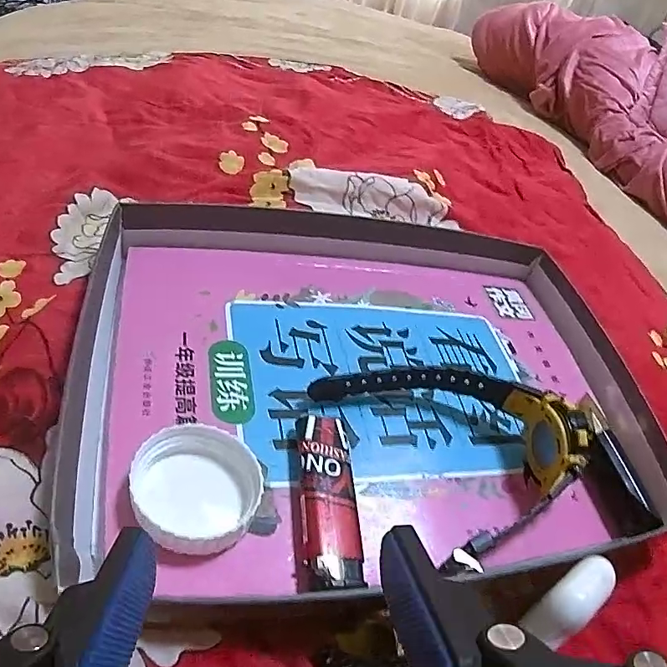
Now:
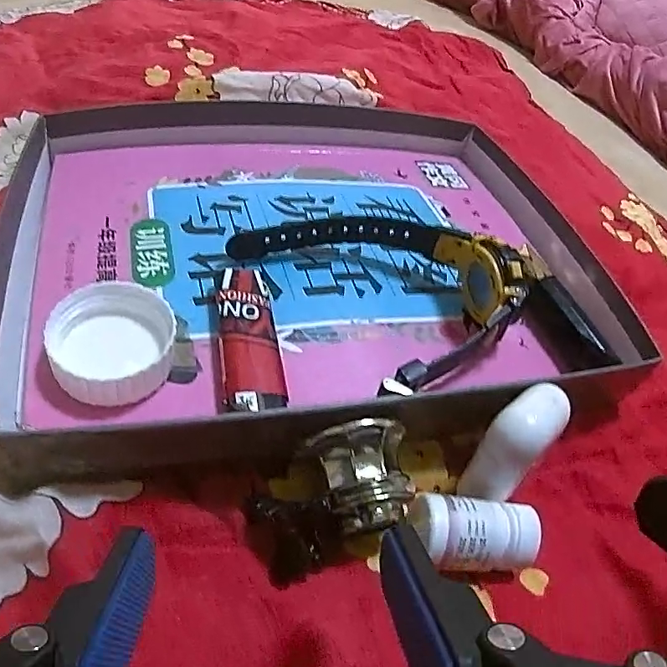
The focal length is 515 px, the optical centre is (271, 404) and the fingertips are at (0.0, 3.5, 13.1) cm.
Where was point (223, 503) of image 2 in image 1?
[294, 655]
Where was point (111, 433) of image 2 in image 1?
[198, 596]
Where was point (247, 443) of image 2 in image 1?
[326, 611]
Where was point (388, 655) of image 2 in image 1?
out of view
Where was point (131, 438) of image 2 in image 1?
[216, 601]
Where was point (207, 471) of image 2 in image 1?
[282, 626]
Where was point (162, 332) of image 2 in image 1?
[246, 485]
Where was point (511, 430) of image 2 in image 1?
[562, 607]
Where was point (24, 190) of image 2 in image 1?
[101, 290]
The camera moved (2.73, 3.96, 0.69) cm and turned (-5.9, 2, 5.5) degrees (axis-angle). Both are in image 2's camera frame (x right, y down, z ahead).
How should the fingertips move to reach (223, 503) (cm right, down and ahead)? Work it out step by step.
Same point in image 1: (294, 655)
Lens distortion: too large to triangulate
Depth by eye ≈ 17.9 cm
Right of the camera = (x - centre x) × depth / focal length = (223 - 271) × 17.9 / 515 = -1.7 cm
Down from the camera = (y - centre y) × depth / focal length = (503 - 404) × 17.9 / 515 = 3.4 cm
From the fingertips = (right, down, depth) - fingertips = (-1.7, 3.4, 17.9) - (0.0, 3.5, 13.1) = (-1.7, -0.1, 4.8) cm
Would closing now pinch that exact spot? no
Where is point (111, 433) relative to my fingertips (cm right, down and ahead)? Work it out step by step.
Same point in image 1: (198, 596)
Lens distortion: too large to triangulate
Depth by eye ≈ 14.8 cm
Right of the camera ≈ -4.8 cm
Down from the camera ≈ 0.9 cm
From the fingertips = (right, down, depth) - fingertips = (-4.8, 0.9, 14.8) - (0.0, 3.5, 13.1) = (-4.8, -2.6, 1.7) cm
Would closing now pinch that exact spot? no
